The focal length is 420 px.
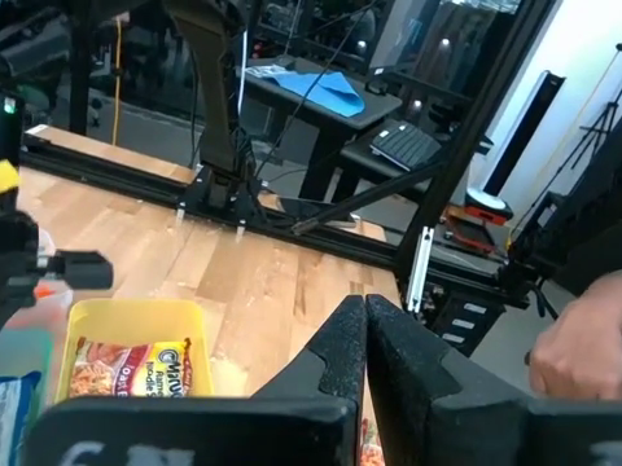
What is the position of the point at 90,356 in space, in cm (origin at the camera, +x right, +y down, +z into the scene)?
(-21.9, 12.3, 41.8)

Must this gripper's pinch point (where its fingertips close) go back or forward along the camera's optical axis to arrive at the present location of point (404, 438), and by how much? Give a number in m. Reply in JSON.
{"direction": "back", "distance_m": 0.040}

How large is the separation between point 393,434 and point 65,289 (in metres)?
0.45

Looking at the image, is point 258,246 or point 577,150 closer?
point 258,246

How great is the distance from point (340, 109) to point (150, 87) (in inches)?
98.91

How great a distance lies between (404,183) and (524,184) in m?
2.95

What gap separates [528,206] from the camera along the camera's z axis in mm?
3335

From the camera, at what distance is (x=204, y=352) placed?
429mm

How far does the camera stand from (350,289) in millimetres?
716

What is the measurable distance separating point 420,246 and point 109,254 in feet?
1.65

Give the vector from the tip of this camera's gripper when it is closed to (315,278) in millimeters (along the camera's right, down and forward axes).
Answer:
(-5, 58, 601)

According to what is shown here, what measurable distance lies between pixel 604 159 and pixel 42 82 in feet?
11.10

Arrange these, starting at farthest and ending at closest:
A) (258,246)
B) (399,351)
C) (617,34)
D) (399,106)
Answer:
1. (617,34)
2. (399,106)
3. (258,246)
4. (399,351)

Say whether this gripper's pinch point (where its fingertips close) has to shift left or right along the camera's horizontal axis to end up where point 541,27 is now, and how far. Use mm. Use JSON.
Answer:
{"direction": "right", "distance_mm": 317}

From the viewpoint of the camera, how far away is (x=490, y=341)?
85.24 inches

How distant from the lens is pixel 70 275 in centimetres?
30.7

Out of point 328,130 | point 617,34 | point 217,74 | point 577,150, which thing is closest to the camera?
point 217,74

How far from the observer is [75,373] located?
39.8cm

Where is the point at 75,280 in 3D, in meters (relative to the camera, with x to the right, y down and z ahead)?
(-0.172, 0.035, 0.310)

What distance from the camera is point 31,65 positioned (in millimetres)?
258

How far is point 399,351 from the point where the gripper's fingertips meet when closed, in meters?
0.04

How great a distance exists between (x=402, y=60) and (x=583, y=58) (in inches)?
89.36

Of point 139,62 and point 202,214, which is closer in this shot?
point 202,214

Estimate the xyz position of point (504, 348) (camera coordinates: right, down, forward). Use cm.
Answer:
(101.3, 60.7, 215.0)

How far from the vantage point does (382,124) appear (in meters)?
1.35

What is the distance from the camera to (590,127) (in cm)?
298.8

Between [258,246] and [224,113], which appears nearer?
[224,113]
